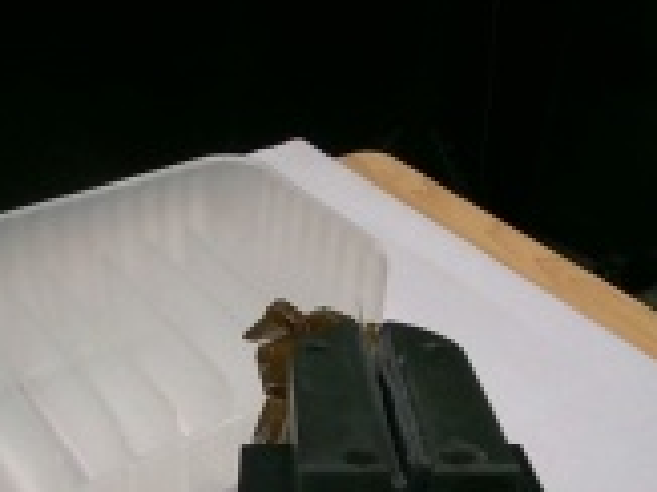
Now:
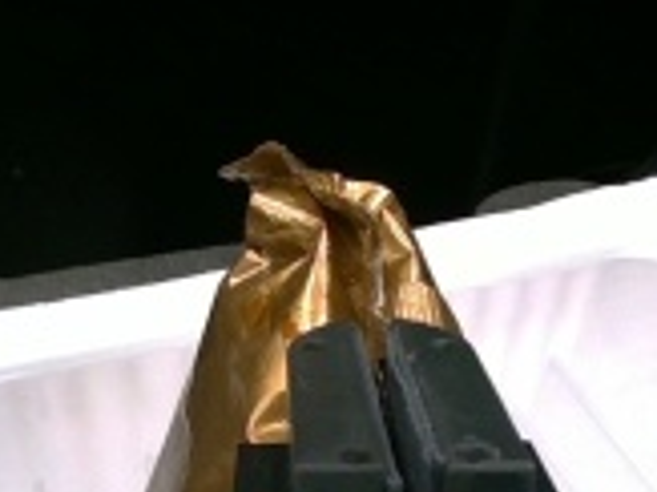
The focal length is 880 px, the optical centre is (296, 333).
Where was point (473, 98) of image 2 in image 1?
[211, 124]
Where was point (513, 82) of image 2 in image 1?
[242, 107]
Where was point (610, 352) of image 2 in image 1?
[225, 224]
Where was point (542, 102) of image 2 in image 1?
[270, 121]
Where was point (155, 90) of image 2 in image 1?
out of view
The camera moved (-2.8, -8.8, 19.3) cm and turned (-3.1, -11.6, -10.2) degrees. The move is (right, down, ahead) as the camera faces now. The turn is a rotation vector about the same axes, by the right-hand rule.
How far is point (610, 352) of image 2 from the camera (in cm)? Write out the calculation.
Same point in image 1: (225, 224)
Lens distortion: small
Without the rotation = (225, 224) rotated by (3.1, 11.6, 10.2) degrees = (428, 179)
Shift in x = 428 - 610 = -182 px
Pixels from centre = 428 - 296 = 132 px
Depth = (focal length · move right - pixels from centre · move ahead) / shift = (880 · (-2.8) - 132 · 19.3) / (-182) = (-2464 - 2547.6) / (-182) = -5011.6 / (-182) = 27.5 cm
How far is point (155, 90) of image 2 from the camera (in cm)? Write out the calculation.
Same point in image 1: out of view, so can't triangulate
Depth ≈ 105.6 cm
